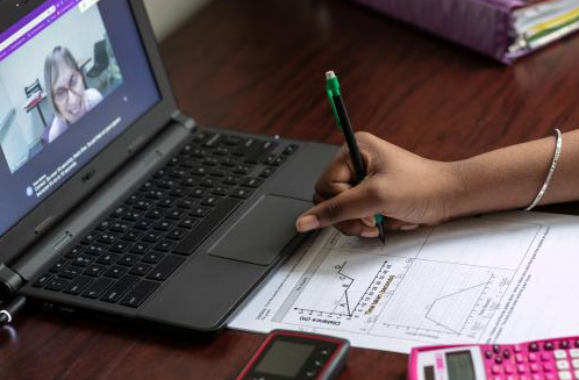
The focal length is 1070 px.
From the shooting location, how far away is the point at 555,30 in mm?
1597

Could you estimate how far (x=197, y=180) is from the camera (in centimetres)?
138

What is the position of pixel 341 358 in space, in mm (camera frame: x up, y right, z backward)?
(-165, 51, -1046)

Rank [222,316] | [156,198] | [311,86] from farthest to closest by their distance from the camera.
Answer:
[311,86] → [156,198] → [222,316]

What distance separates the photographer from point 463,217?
4.07 ft

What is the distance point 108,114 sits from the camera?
1.39 metres

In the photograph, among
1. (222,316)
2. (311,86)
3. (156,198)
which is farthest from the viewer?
(311,86)

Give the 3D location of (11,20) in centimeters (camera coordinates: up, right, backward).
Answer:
(20, -32, -124)

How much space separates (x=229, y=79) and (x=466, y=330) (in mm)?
717

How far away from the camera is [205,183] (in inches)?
53.8

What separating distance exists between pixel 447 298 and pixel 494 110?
422mm

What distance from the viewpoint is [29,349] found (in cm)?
118

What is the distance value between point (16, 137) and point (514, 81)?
698 millimetres

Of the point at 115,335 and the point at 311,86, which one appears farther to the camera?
the point at 311,86

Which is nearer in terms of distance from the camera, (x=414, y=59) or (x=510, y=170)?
(x=510, y=170)

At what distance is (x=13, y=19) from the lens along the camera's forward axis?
48.8 inches

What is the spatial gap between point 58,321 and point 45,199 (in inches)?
6.4

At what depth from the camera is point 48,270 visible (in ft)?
4.11

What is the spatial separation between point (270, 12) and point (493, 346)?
0.96 meters

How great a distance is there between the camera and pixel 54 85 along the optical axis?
1.31 metres

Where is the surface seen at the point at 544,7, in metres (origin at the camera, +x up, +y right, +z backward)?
(0.27, 0.37, -1.57)

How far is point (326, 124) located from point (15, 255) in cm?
48

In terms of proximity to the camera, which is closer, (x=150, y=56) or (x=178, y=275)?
(x=178, y=275)
